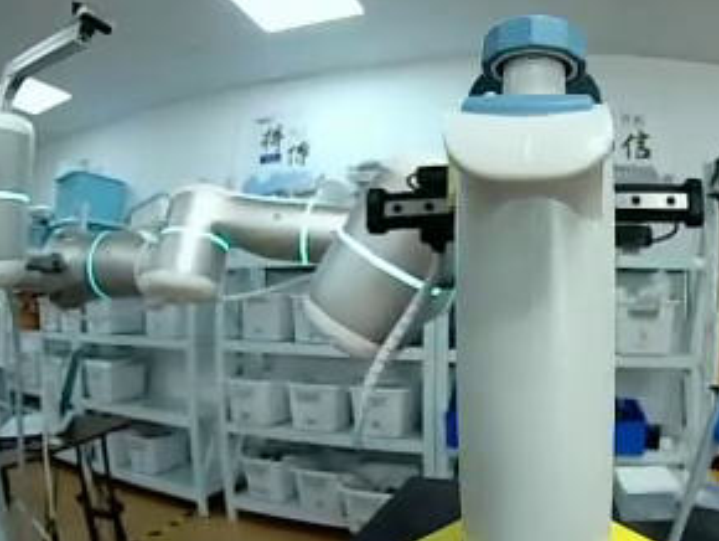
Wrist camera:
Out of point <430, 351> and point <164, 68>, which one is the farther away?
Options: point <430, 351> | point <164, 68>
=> point <164, 68>
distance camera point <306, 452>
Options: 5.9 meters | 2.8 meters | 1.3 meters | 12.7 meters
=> 2.8 meters
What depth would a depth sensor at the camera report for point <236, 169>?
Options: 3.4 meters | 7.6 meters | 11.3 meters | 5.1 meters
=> 3.4 meters
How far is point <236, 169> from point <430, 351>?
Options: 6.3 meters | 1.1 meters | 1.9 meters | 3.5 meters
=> 1.9 meters
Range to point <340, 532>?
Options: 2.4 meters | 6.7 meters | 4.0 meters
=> 2.4 meters
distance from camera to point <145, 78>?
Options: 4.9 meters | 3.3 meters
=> 3.3 meters
